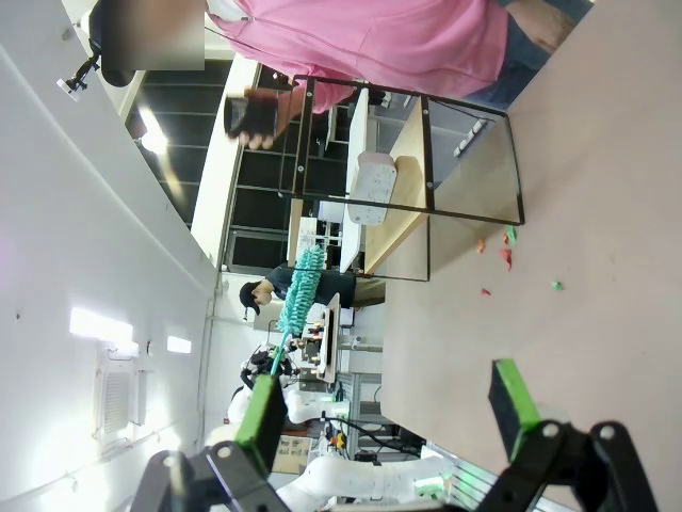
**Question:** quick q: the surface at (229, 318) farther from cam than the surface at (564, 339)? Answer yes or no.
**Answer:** yes

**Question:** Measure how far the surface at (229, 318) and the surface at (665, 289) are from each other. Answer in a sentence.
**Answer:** The direct distance between the surface at (229, 318) and the surface at (665, 289) works out to 520.6 centimetres.

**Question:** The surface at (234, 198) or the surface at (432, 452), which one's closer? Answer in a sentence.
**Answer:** Out of the surface at (432, 452) and the surface at (234, 198), closest to the camera is the surface at (432, 452).

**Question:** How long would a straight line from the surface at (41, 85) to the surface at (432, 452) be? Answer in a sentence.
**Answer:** Going straight from the surface at (41, 85) to the surface at (432, 452) covers 225.2 centimetres.

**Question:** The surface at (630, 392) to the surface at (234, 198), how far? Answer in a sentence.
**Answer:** Between the surface at (630, 392) and the surface at (234, 198), the distance is 530.3 centimetres.

